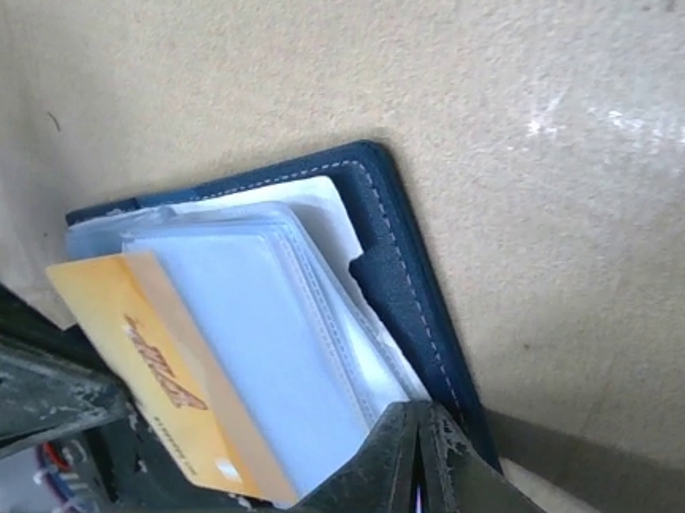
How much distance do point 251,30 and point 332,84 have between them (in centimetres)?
2.3

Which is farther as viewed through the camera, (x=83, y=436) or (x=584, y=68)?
(x=83, y=436)

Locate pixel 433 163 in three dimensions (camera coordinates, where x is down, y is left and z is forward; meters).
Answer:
(-0.016, -0.016, 0.121)

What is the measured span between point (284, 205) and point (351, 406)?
4.9cm

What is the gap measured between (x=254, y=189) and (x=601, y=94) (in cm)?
8.2

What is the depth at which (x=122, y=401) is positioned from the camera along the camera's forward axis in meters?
0.219

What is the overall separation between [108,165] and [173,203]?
4.5cm

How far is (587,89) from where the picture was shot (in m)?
0.094

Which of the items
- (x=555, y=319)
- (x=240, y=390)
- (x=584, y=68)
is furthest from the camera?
(x=240, y=390)

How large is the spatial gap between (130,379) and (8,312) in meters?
0.042

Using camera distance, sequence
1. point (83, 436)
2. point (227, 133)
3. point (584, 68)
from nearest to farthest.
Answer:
1. point (584, 68)
2. point (227, 133)
3. point (83, 436)

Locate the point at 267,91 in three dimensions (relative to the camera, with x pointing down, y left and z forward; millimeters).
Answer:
(-34, 15, 147)

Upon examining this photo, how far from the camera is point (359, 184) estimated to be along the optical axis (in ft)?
0.428

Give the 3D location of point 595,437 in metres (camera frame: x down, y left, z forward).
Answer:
(0.033, -0.046, 0.119)

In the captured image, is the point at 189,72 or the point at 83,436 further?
the point at 83,436

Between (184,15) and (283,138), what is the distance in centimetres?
3.5

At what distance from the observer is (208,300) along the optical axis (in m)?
0.178

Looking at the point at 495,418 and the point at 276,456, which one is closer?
the point at 495,418

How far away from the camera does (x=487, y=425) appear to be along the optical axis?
14.0 centimetres

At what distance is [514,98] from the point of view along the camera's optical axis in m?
0.104

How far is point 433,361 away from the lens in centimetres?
13.6

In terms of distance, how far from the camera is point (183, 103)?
173 millimetres

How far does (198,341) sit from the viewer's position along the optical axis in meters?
0.191
